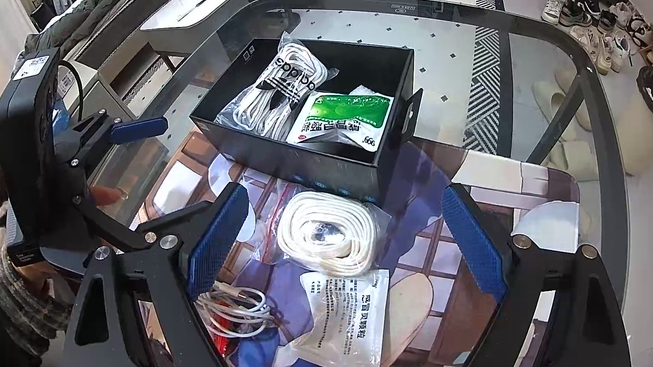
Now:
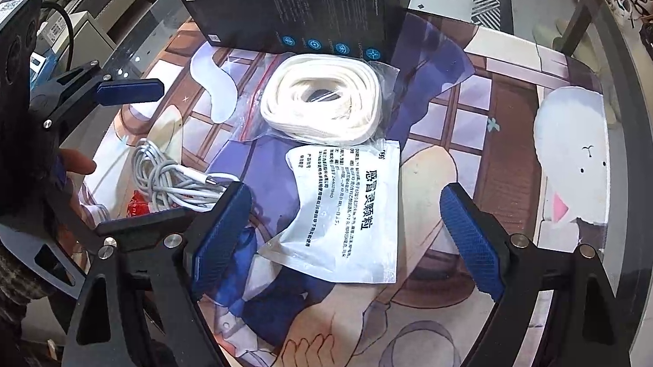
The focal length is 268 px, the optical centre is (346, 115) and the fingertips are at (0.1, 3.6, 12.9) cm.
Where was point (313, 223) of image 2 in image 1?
[323, 333]
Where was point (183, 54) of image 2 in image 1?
[200, 161]
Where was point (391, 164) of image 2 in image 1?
[381, 290]
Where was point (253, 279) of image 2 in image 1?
[277, 362]
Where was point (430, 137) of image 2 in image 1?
[414, 266]
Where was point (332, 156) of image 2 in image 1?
[336, 285]
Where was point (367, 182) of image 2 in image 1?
[363, 303]
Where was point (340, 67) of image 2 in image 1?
[342, 211]
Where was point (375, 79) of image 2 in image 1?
[370, 224]
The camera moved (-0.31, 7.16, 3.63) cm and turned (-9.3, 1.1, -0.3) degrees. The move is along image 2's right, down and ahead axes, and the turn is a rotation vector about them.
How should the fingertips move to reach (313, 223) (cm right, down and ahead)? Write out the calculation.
Same point in image 1: (323, 333)
Lens distortion: too large to triangulate
Depth ≈ 12.2 cm
Right of the camera ≈ -1.6 cm
Down from the camera ≈ 5.2 cm
From the fingertips = (right, down, depth) - fingertips = (-1.6, 5.2, 12.2) - (0.1, 3.6, 12.9) = (-1.7, 1.6, -0.7) cm
Would the fingertips close on that exact spot? maybe
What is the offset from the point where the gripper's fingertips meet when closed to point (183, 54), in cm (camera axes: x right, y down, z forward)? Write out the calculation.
Same point in image 1: (200, 161)
Lens distortion: too large to triangulate
Depth ≈ 23.7 cm
Right of the camera ≈ -17.0 cm
Down from the camera ≈ -6.4 cm
From the fingertips = (right, down, depth) - fingertips = (-17.0, -6.4, 23.7) - (0.1, 3.6, 12.9) = (-17.1, -10.0, 10.8) cm
Would the fingertips close on that exact spot? no
